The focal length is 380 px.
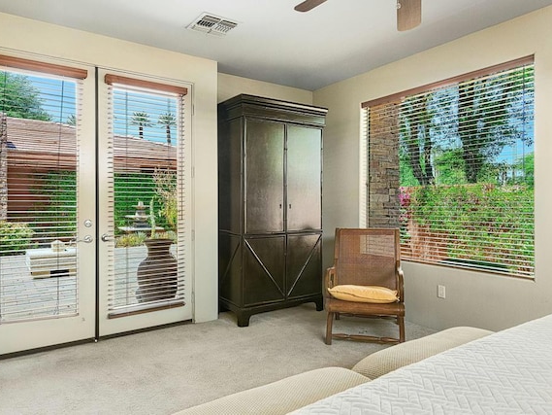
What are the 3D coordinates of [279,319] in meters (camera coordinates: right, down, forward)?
(0.04, 1.18, 4.06)

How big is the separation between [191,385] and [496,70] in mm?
3460

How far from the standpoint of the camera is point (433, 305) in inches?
148

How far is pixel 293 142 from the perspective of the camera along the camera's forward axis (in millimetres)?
4237

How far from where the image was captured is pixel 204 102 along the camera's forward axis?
393 cm

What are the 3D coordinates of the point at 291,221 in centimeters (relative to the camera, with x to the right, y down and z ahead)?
(17, 15, 423)

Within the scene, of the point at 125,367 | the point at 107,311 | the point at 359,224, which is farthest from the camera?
the point at 359,224

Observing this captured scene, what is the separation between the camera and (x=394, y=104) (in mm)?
4172

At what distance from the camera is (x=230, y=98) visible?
13.8ft

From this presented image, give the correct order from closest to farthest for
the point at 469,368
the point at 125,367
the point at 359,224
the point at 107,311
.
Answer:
the point at 469,368 < the point at 125,367 < the point at 107,311 < the point at 359,224

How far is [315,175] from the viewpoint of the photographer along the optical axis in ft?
14.6

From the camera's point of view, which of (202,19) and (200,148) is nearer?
(202,19)

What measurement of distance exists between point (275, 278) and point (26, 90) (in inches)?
111

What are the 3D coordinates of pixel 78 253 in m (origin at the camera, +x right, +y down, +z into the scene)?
(-1.70, 0.39, 3.27)

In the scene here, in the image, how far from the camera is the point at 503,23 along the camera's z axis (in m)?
3.21

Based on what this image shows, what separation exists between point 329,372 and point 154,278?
2445 millimetres

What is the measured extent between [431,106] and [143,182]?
9.49ft

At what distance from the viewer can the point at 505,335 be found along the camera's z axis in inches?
60.6

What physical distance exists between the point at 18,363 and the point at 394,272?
3.24m

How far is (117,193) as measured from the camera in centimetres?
346

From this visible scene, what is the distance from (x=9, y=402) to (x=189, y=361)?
115cm

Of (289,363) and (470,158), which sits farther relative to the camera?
(470,158)

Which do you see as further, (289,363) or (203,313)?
(203,313)
